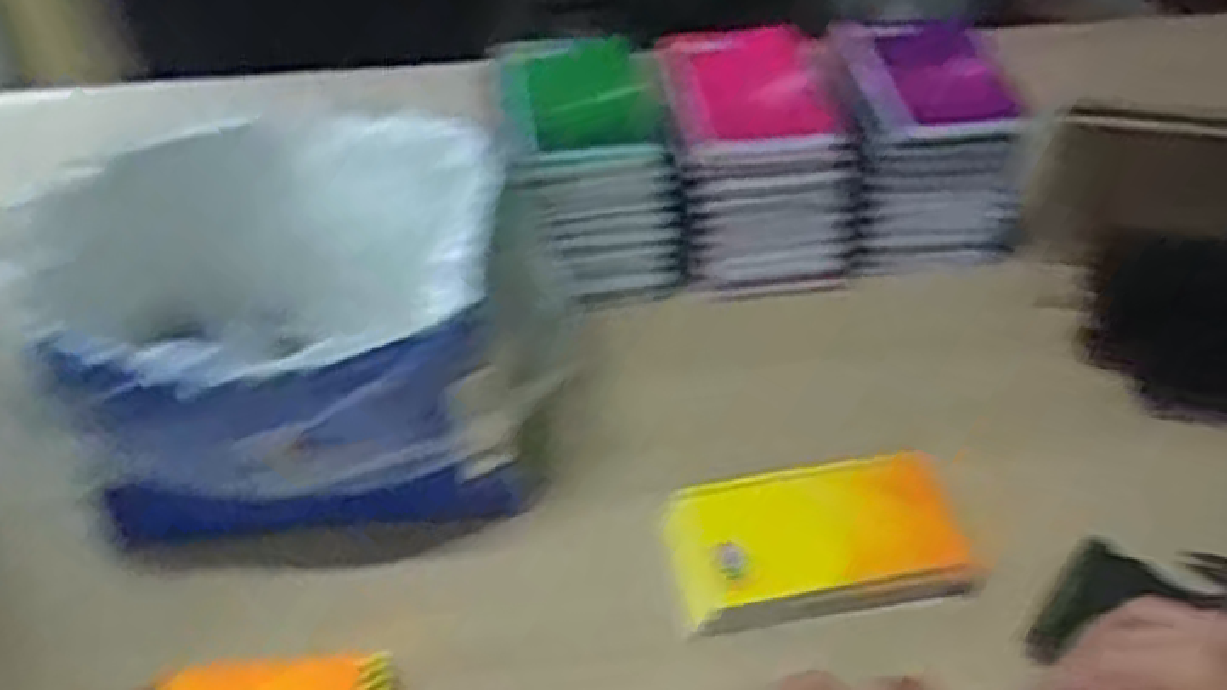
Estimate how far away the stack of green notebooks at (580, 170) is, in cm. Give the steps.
Endpoints: (567, 38), (617, 300)
Real span ≈ 16.5 cm
Span in the image = √((617 − 567)² + (300 − 38)²) = 267 px
Focal length ≈ 1180 px
Distance from the camera = focal length × real span ÷ span in the image = 1180 × 16.5 ÷ 267 = 72.9 cm
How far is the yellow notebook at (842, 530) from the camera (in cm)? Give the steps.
Endpoints: (670, 567), (958, 520)
Real span ≈ 14.6 cm
Span in the image = √((958 − 670)² + (567 − 520)²) = 292 px
Distance from the camera = focal length × real span ÷ span in the image = 1180 × 14.6 ÷ 292 = 59.0 cm
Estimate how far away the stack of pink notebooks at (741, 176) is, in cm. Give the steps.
Endpoints: (740, 30), (784, 291)
Real span ≈ 16.8 cm
Span in the image = √((784 − 740)² + (291 − 30)²) = 265 px
Distance from the camera = focal length × real span ÷ span in the image = 1180 × 16.8 ÷ 265 = 74.8 cm
